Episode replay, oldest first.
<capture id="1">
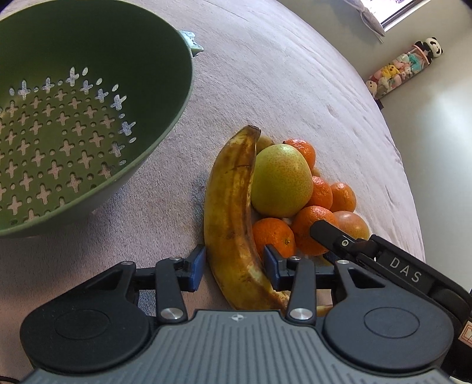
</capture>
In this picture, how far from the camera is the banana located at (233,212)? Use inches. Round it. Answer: From the lens, the banana located at (233,212) is about 6in away.
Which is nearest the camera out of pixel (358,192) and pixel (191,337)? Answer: Between pixel (358,192) and pixel (191,337), the lens is nearest to pixel (191,337).
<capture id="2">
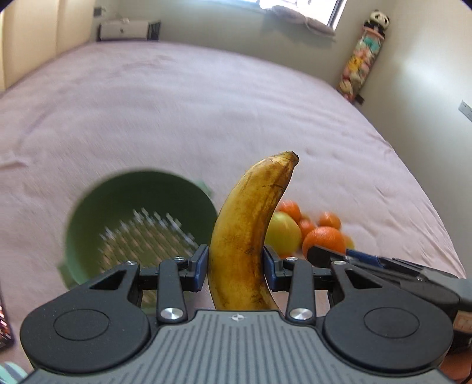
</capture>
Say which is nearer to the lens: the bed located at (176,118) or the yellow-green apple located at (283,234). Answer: Looking at the bed located at (176,118) and the yellow-green apple located at (283,234), what sits nearer the lens is the yellow-green apple.
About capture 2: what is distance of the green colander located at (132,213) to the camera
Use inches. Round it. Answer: Looking through the camera, the green colander located at (132,213) is about 12in away.
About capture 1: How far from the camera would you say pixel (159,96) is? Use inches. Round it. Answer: In camera coordinates, pixel (159,96) has a depth of 5in.
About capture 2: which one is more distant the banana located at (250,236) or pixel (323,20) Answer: Of the banana located at (250,236) and pixel (323,20), the one with the larger depth is pixel (323,20).
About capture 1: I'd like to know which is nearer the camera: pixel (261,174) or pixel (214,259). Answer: In the depth comparison of pixel (261,174) and pixel (214,259), the closer one is pixel (214,259).
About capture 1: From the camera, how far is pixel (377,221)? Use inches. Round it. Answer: Pixel (377,221) appears at a camera distance of 14in.
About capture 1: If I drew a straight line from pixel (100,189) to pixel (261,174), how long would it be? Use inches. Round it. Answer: The direct distance between pixel (100,189) and pixel (261,174) works out to 6in.
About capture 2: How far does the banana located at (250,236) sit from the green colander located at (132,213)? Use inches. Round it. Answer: Straight-line distance, the green colander located at (132,213) to the banana located at (250,236): 10in.
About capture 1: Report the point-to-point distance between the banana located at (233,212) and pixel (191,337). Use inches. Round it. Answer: The segment joining the banana located at (233,212) and pixel (191,337) has a length of 4in.
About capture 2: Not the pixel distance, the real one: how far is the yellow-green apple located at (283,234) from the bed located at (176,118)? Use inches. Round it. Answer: The distance from the yellow-green apple located at (283,234) to the bed located at (176,118) is 16in.
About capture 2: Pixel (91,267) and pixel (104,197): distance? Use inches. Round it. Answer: The distance separating pixel (91,267) and pixel (104,197) is roughly 4in.
